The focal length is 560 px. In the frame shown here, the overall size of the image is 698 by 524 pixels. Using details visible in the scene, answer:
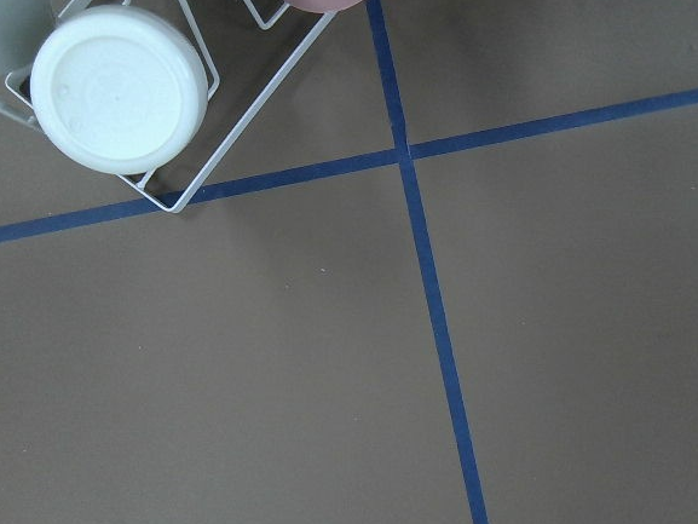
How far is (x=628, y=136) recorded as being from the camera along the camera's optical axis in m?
0.370

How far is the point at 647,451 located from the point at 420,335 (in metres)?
0.172

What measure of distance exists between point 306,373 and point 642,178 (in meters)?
0.257

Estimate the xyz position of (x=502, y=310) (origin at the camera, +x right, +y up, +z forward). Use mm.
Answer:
(101, -32, 369)

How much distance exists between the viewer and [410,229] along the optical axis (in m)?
0.368

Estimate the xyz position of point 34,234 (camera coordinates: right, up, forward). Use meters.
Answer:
(-0.200, 0.018, 0.363)

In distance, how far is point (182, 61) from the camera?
0.208 m

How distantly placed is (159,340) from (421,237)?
0.182 meters

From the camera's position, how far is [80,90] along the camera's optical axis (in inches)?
7.92

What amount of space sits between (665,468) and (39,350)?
41.8cm

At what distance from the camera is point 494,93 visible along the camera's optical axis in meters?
0.368

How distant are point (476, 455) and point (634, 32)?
300 mm

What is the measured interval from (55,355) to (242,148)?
0.586 feet

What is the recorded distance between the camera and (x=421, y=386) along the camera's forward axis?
0.368 m

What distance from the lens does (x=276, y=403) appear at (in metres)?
0.367

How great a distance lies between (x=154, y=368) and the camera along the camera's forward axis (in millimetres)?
365

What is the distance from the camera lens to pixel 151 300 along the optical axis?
36.5 cm

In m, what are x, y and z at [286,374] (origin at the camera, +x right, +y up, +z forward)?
(-0.041, -0.073, 0.367)
